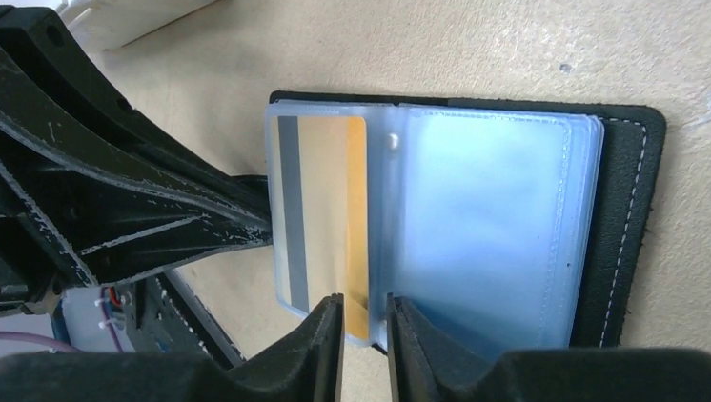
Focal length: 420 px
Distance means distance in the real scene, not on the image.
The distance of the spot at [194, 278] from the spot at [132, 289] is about 5.0 inches.
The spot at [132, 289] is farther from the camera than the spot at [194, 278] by 3.3 inches.
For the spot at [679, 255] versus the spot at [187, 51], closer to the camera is the spot at [679, 255].
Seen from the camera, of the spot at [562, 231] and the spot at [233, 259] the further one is the spot at [233, 259].
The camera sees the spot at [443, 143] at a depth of 5.0 inches.
